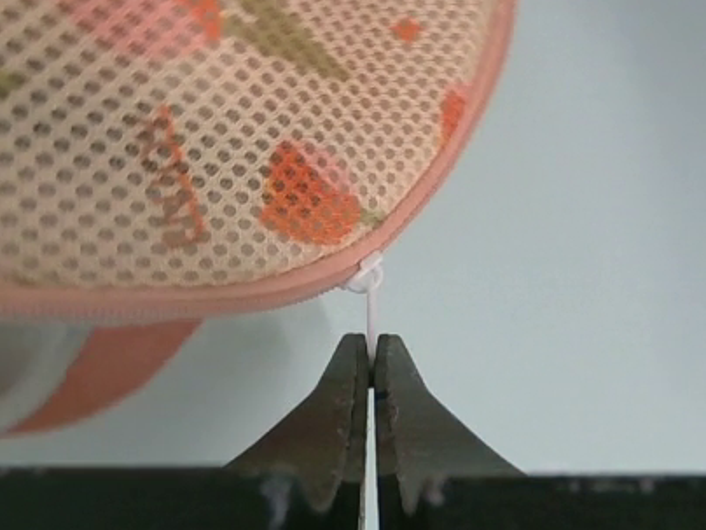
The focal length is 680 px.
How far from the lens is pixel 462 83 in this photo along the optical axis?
138 millimetres

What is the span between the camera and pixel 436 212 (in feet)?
0.61

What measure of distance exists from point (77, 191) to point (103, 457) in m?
0.07

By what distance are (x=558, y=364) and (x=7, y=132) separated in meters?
0.16

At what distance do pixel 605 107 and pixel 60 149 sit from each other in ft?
0.56

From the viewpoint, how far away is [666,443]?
234mm

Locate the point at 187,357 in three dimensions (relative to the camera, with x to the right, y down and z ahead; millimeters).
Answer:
(-37, 21, 156)

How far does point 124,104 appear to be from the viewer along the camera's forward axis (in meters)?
0.11

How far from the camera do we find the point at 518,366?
201mm

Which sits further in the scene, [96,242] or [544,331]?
[544,331]

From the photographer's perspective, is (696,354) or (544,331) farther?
(696,354)

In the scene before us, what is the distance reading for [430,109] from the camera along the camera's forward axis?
13.5 cm

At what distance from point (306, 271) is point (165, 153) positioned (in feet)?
0.11

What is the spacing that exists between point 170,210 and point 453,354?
0.328ft

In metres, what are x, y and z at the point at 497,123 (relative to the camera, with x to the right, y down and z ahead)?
(0.042, -0.041, 0.197)

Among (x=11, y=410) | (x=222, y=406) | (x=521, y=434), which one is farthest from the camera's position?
(x=521, y=434)

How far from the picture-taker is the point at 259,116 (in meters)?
0.12

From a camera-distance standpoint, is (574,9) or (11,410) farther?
(574,9)

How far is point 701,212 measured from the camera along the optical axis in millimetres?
242

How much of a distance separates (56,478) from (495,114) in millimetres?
179

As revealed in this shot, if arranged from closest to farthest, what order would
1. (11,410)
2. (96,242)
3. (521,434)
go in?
(96,242) → (11,410) → (521,434)

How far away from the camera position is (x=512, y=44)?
19.9cm

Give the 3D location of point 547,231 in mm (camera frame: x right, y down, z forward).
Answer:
(59, -11, 206)
